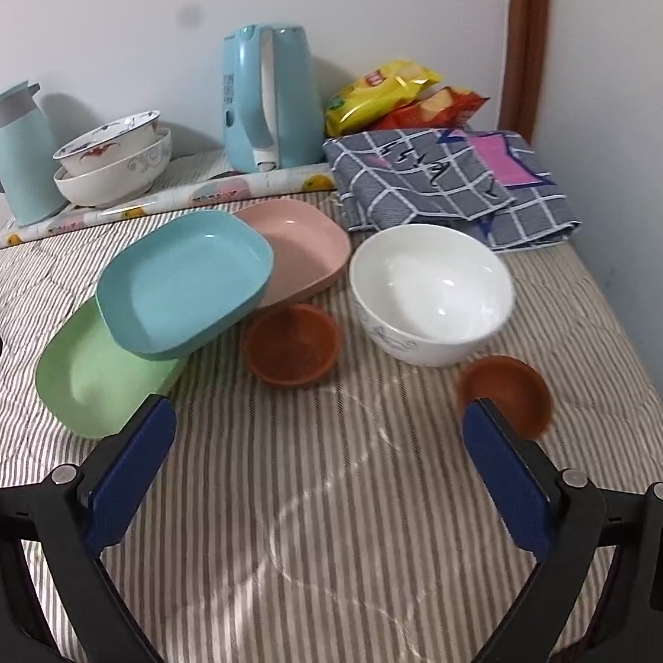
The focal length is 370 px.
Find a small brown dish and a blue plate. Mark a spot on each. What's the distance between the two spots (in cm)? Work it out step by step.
Small brown dish: at (291, 346), depth ≈ 28.1 cm
Blue plate: at (185, 289), depth ≈ 28.8 cm
Difference across the image ≈ 9.9 cm
Depth difference = 28.8 - 28.1 = 0.7 cm
Straight-line distance = √(difference across the image² + depth difference²) = √(9.9² + 0.7²) = 9.9 cm
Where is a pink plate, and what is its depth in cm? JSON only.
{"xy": [307, 248], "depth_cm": 37.1}
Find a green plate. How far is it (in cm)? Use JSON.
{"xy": [99, 374], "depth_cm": 27.3}
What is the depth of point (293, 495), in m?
0.209
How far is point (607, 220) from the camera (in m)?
0.396
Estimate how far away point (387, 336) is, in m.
0.232
